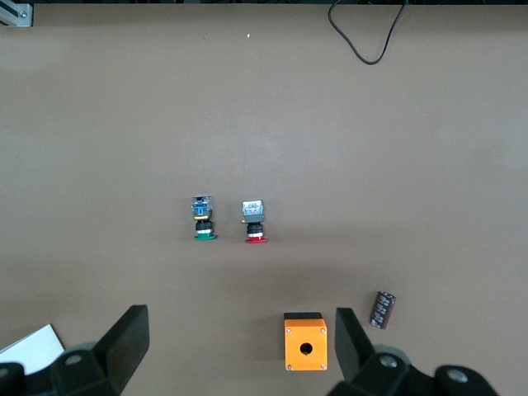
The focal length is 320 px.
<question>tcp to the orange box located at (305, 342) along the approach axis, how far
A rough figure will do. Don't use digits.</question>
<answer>thirty-six centimetres</answer>
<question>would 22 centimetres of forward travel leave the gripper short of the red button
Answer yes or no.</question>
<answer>yes</answer>
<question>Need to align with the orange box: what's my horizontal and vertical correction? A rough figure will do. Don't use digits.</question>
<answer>right: eight centimetres and down: twenty-three centimetres</answer>
